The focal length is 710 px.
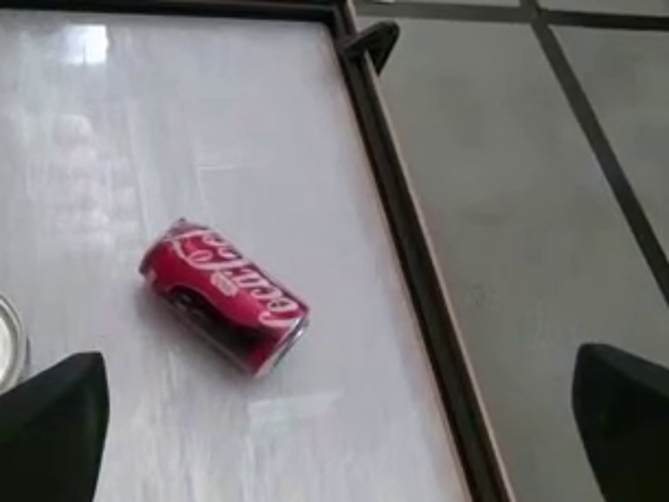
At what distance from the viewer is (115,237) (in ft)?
1.821

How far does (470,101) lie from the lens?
2061 mm

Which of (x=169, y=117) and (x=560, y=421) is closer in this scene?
(x=169, y=117)

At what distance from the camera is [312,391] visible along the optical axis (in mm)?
549

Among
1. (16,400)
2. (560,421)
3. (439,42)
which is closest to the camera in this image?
(16,400)

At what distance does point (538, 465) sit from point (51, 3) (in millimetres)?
1345

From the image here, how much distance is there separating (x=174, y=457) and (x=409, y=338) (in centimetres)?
21.9

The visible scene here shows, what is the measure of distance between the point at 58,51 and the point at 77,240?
7.74 inches

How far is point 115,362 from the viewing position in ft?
1.664

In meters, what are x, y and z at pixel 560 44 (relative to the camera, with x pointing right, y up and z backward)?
(0.702, 0.648, -2.328)

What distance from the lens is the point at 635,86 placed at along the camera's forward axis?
7.678 ft

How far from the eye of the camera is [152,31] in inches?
26.53

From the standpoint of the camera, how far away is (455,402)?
57.7cm

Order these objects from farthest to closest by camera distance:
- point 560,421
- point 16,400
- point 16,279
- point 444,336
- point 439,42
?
point 439,42
point 560,421
point 444,336
point 16,279
point 16,400

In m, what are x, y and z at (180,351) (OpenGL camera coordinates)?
(-0.117, -0.076, -0.528)

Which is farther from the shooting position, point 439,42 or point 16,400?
point 439,42

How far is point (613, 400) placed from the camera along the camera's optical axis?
3.96 inches

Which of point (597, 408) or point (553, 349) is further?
point (553, 349)

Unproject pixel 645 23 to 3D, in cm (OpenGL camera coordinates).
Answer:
(104.8, 77.3, -253.6)

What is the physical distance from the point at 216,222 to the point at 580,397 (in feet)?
1.658

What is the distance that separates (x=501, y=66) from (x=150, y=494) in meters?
1.952

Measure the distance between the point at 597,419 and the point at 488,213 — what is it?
5.926ft

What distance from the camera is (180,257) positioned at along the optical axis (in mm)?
495
